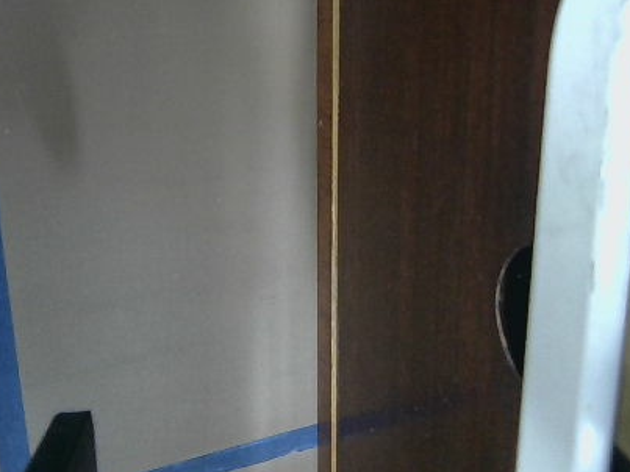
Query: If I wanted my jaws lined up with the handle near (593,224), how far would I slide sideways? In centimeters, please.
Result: right: 3.8
